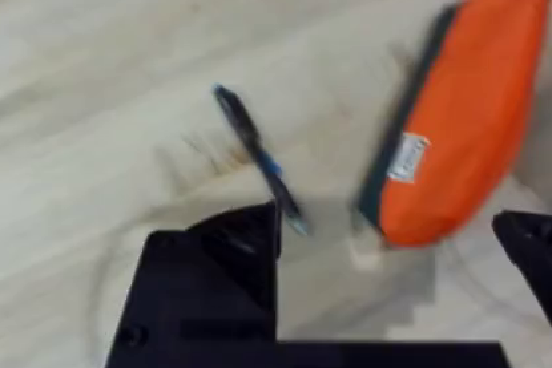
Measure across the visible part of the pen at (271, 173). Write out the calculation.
Actual size ≈ 14.4 cm
Opposite edges: (219, 85), (308, 235)
Size in pixels = √((308 - 219)² + (235 - 85)²) = 174 px
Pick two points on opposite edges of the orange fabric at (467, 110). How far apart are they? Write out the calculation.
Actual size ≈ 7.7 cm
Opposite edges: (421, 93), (525, 131)
Size in pixels = √((525 - 421)² + (131 - 93)²) = 111 px
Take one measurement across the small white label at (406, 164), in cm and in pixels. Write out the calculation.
Actual size ≈ 3.5 cm
Opposite edges: (400, 180), (417, 136)
Size in pixels = √((417 - 400)² + (180 - 136)²) = 47 px
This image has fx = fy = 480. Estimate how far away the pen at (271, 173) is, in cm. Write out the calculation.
Distance = focal length × actual size / size in pixels = 480 × 14.4 / 174 = 39.7 cm
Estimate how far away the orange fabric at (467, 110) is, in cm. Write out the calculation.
Distance = focal length × actual size / size in pixels = 480 × 7.7 / 111 = 33.3 cm
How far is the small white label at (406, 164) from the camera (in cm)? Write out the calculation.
Distance = focal length × actual size / size in pixels = 480 × 3.5 / 47 = 35.7 cm
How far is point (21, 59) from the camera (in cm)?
39.2
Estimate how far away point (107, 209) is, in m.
0.385
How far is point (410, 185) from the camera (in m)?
0.349
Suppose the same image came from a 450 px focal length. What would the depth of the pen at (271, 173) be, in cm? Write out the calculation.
Distance = focal length × actual size / size in pixels = 450 × 14.4 / 174 = 37.2 cm
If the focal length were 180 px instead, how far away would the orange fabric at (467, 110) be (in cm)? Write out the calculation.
Distance = focal length × actual size / size in pixels = 180 × 7.7 / 111 = 12.5 cm
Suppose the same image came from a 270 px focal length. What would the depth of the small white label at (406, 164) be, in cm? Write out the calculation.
Distance = focal length × actual size / size in pixels = 270 × 3.5 / 47 = 20.1 cm
